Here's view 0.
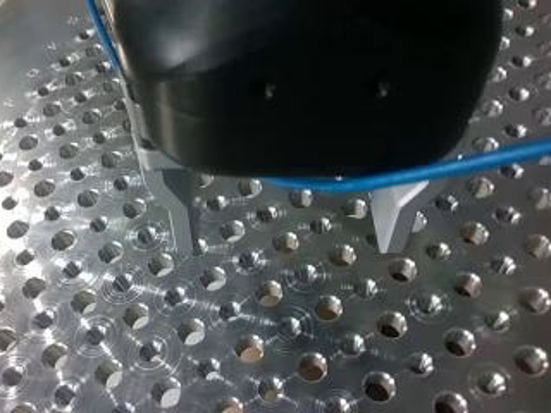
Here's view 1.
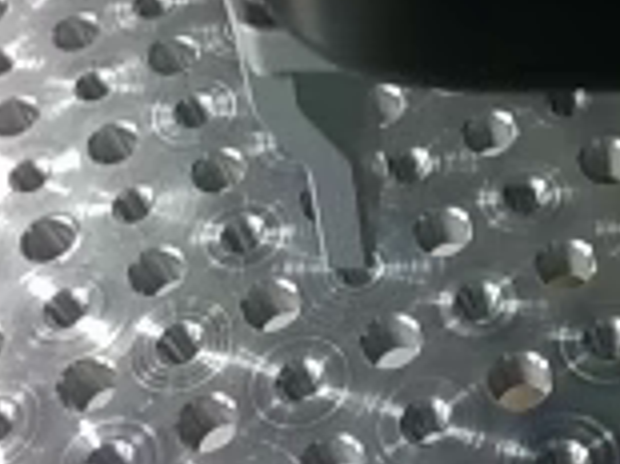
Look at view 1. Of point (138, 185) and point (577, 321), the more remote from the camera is point (138, 185).
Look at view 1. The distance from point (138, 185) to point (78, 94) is 1.0 inches.
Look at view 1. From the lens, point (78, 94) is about 8.7 inches away.
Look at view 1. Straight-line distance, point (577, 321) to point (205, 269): 2.3 inches.
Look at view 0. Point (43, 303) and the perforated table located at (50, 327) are 0.4 inches apart.
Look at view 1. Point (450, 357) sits 6.9 inches from the camera.
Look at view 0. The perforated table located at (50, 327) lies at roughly 6.8 inches from the camera.
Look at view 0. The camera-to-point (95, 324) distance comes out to 6.8 inches.
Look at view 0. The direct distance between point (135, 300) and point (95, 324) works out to 0.6 inches.
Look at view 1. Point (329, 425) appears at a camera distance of 6.8 inches.
